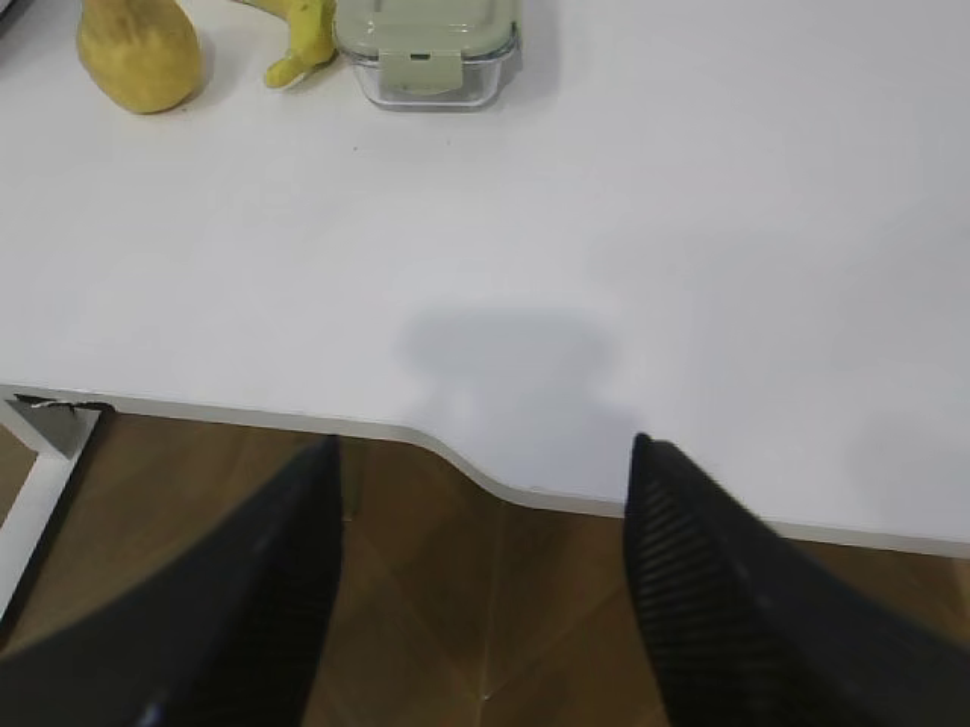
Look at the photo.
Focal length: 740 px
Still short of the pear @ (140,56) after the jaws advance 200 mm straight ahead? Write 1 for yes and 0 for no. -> 1
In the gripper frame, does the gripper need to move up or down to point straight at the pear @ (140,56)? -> Up
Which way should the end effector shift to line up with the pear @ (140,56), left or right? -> Left
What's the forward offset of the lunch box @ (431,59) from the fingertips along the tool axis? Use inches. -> About 13.5 in
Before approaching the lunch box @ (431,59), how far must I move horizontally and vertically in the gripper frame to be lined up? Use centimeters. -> 2.1 cm to the left, then 4.1 cm up
